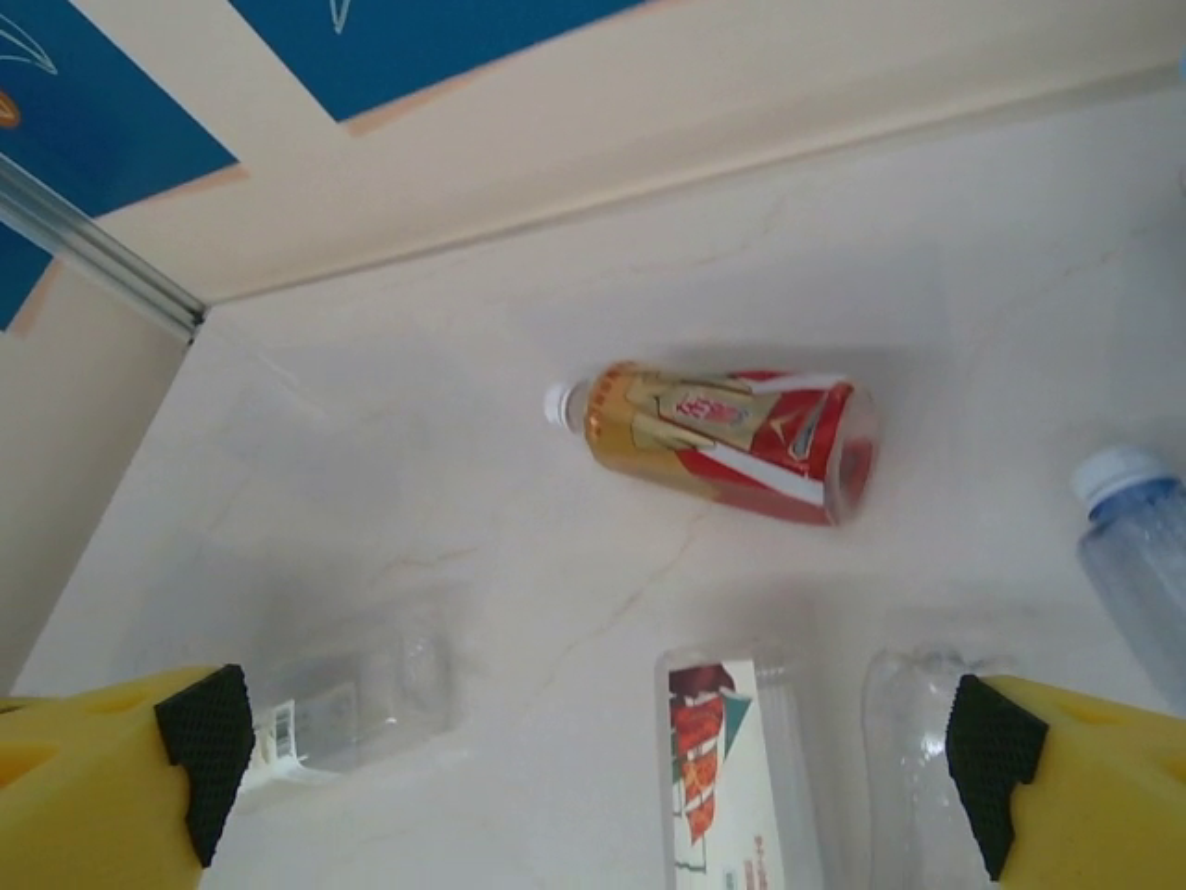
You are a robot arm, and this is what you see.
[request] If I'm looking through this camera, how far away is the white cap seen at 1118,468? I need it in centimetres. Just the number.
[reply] 28.0
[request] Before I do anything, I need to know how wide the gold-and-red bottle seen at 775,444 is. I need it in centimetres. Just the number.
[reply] 6.1
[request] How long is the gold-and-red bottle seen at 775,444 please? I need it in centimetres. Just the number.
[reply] 15.1
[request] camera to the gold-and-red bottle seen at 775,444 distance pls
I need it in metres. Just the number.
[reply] 0.330
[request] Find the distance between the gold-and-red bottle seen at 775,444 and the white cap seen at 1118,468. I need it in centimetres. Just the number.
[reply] 13.2
